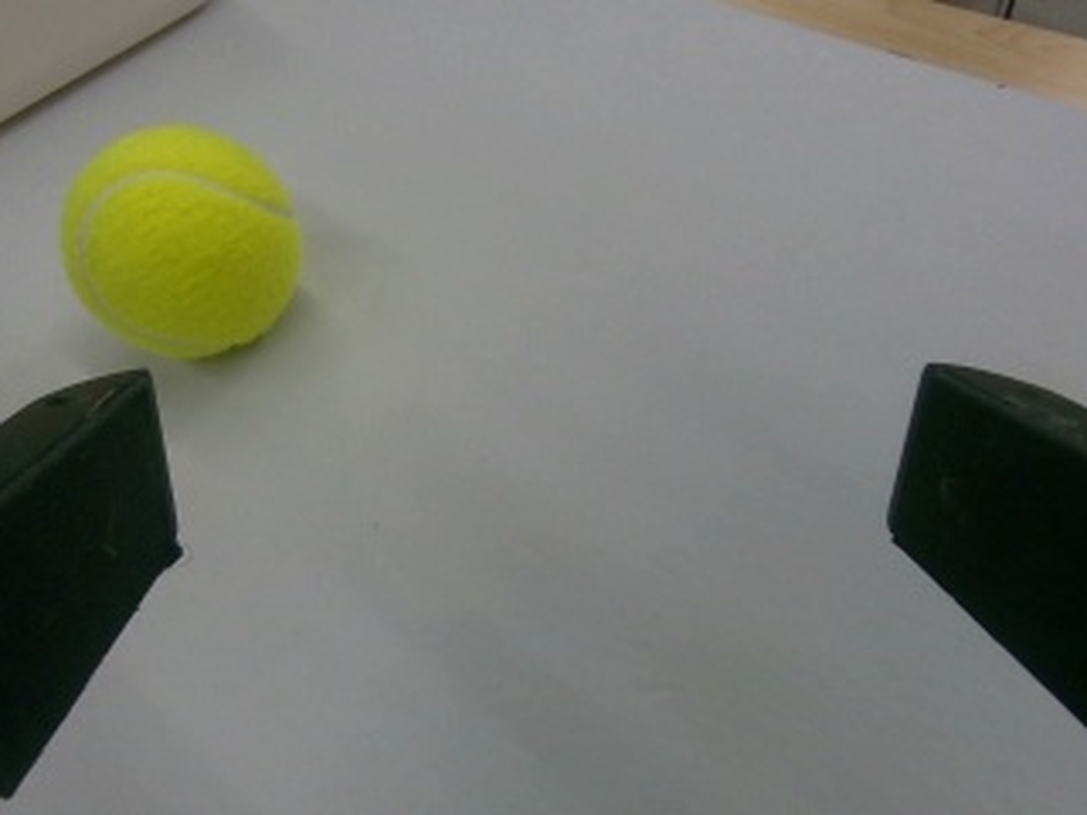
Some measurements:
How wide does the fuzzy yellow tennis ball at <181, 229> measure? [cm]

6.2 centimetres wide.

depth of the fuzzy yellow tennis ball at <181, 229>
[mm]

194 millimetres from the camera.

